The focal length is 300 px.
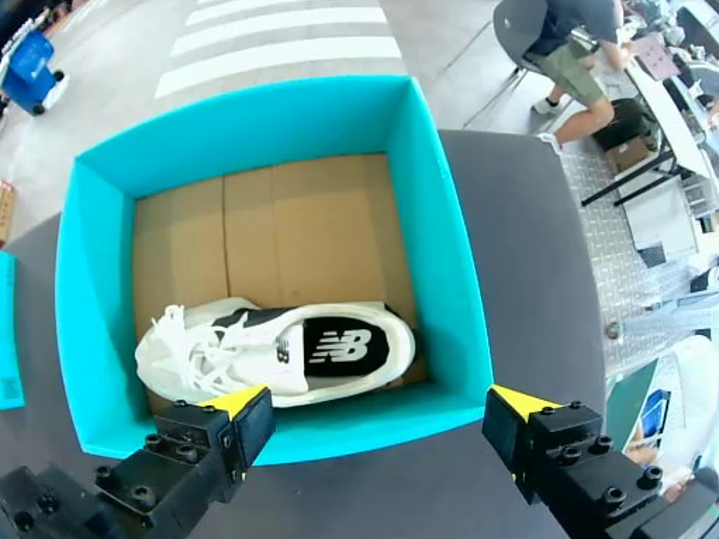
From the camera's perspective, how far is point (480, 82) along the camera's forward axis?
4.766ft

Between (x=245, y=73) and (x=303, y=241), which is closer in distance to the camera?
(x=303, y=241)

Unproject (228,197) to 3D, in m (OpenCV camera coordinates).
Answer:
(-0.162, -0.089, 0.335)

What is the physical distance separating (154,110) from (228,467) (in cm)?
188.7

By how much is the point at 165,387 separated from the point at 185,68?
194.5cm

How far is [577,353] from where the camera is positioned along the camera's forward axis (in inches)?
13.65

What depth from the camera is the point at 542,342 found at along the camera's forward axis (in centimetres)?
34.5

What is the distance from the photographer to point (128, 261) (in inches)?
11.85

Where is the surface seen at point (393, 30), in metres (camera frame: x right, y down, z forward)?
(0.187, -1.591, 1.483)

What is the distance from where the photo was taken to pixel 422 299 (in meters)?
0.305

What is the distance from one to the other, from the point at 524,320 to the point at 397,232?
20.7cm

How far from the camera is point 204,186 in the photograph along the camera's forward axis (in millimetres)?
335

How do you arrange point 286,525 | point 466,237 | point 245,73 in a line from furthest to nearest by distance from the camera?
point 245,73
point 286,525
point 466,237

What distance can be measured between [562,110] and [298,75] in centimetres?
165.0

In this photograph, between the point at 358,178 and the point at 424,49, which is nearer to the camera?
the point at 358,178

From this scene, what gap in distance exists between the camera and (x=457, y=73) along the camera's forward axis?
144.7cm

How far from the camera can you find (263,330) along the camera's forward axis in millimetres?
222

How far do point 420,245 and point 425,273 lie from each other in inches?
1.17

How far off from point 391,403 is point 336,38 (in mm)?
1943

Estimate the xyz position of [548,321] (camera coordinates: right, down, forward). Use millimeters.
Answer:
(264, 71, 352)

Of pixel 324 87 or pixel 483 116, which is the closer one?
pixel 324 87

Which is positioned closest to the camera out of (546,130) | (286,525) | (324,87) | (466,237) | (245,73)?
(466,237)

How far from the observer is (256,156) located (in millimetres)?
320
